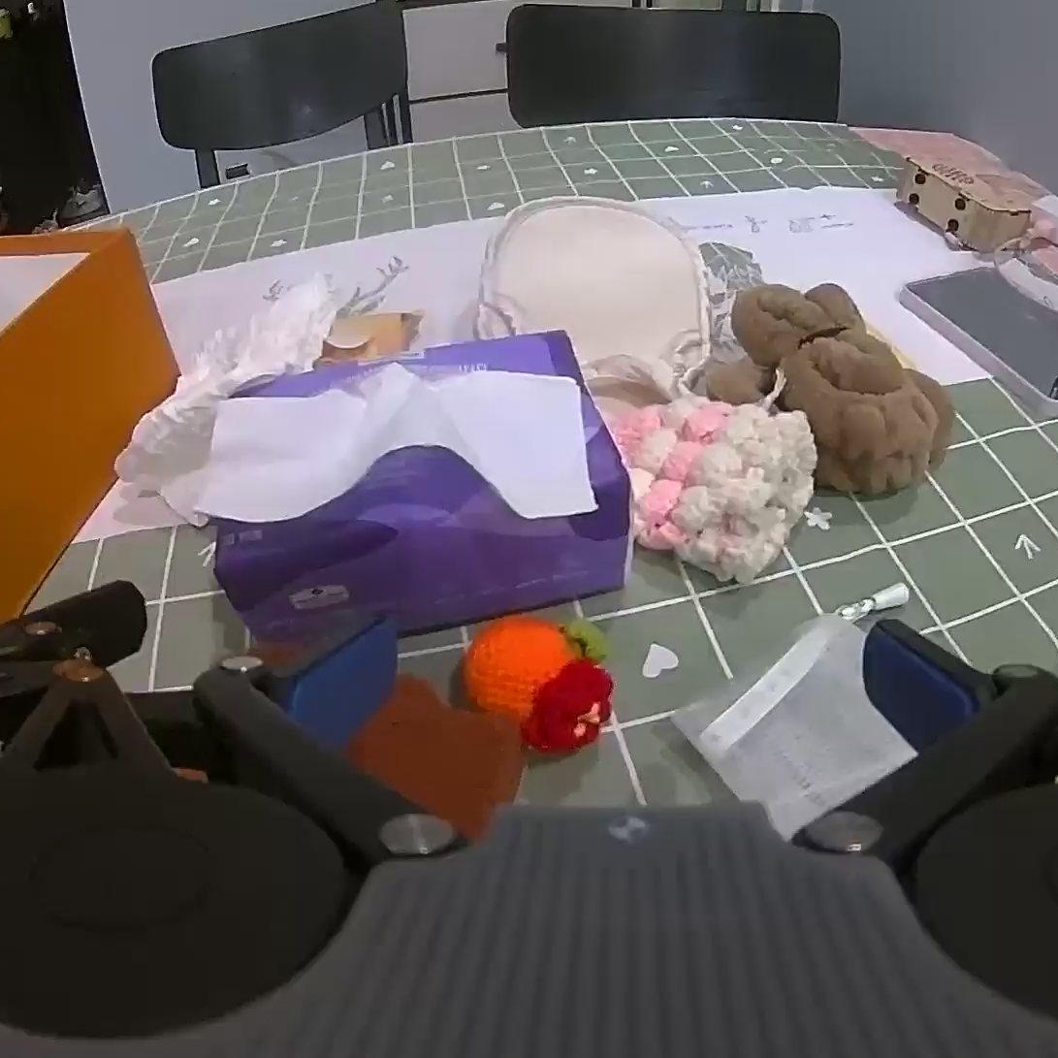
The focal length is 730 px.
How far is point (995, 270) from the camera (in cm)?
49.8
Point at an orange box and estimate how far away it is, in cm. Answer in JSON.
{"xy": [16, 368], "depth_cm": 24.0}
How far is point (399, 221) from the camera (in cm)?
54.6
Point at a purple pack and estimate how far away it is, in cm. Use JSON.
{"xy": [426, 548], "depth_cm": 23.1}
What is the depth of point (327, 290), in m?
0.369
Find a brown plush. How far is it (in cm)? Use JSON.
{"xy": [878, 416], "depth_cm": 30.5}
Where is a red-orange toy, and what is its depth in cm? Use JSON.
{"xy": [533, 670], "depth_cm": 22.1}
